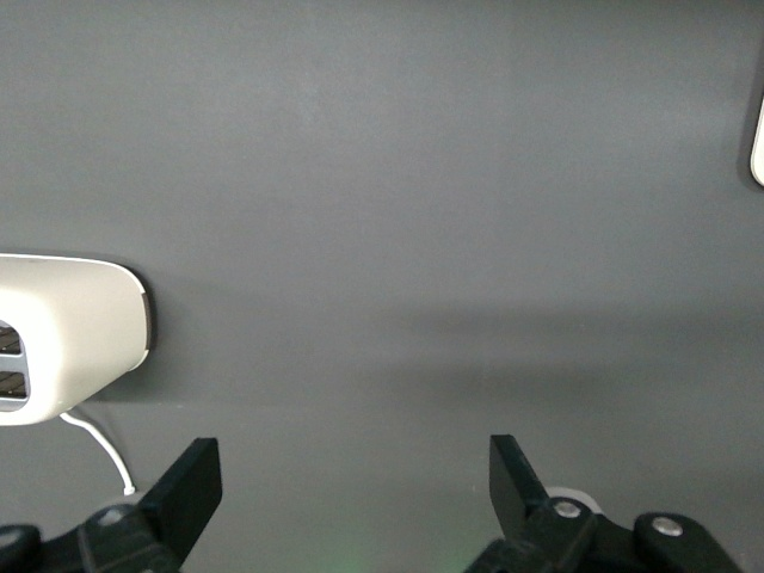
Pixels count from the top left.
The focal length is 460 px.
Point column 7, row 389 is 0.139 m above the tabletop.
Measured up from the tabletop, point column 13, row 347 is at 0.144 m.
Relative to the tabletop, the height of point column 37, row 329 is 0.159 m.
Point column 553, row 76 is 0.000 m above the tabletop.
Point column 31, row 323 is 0.160 m above the tabletop.
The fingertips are 0.383 m off the tabletop.
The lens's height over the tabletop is 0.528 m.
